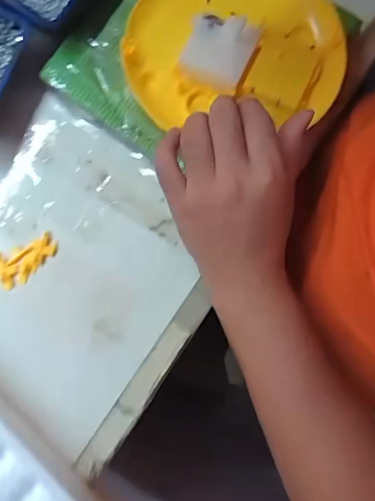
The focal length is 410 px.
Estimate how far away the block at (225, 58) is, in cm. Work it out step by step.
Opposite edges: (238, 16), (206, 83)
True size ≈ 6.2 cm
Size in pixels = √((238 − 206)² + (83 − 16)²) = 74 px
Distance = focal length × true size / size in pixels = 410 × 6.2 / 74 = 34.4 cm
